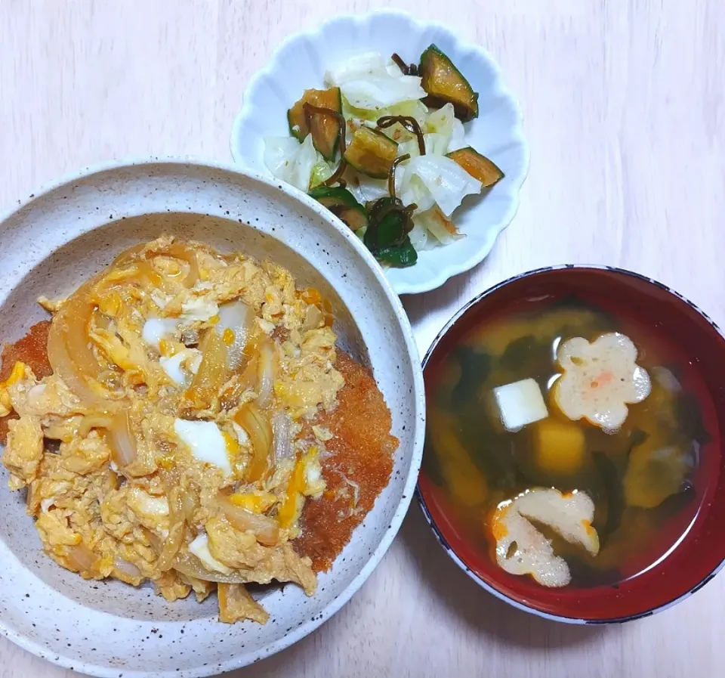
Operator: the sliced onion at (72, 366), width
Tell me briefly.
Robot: About 1.3cm, judging by the image.
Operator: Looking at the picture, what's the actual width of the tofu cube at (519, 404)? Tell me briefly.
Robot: Something like 1.7cm.
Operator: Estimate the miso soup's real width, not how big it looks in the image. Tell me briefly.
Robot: Something like 10.0cm.
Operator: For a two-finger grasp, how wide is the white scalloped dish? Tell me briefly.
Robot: 10.6cm wide.
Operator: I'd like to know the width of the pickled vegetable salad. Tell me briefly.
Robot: 7.0cm wide.
